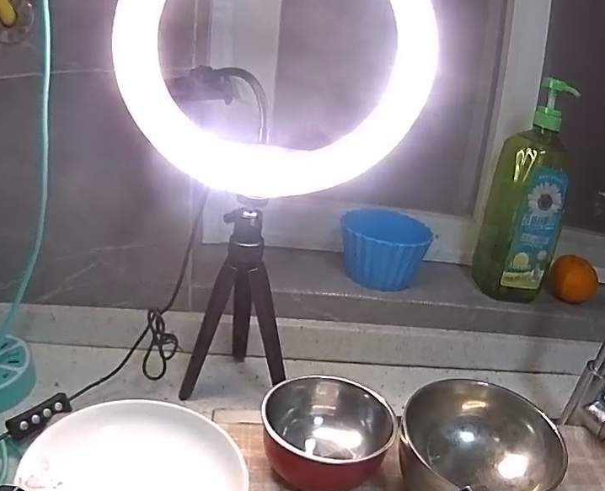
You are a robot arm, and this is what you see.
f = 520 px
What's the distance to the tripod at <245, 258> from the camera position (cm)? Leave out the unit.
46.8
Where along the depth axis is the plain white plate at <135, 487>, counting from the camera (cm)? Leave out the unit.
36.6
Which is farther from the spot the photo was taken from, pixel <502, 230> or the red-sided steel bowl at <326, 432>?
pixel <502, 230>
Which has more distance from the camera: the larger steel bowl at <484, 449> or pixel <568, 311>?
pixel <568, 311>
